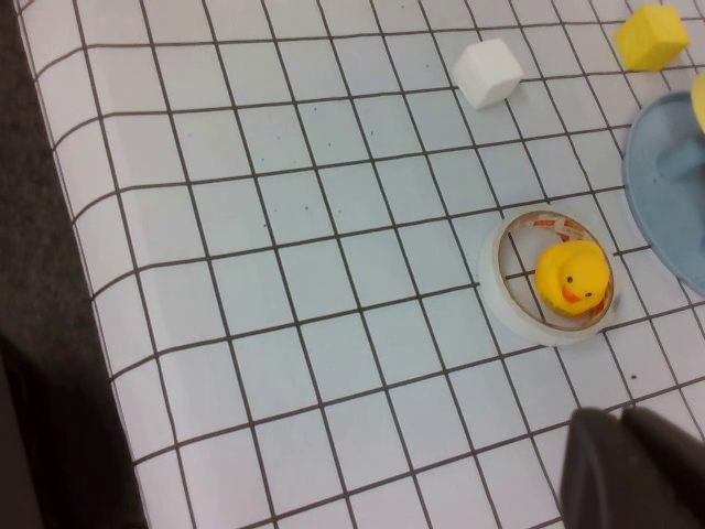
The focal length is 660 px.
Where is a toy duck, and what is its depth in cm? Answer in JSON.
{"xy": [571, 273], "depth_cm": 38.2}
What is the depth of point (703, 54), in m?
0.511
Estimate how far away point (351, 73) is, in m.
0.401
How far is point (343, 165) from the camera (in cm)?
37.6
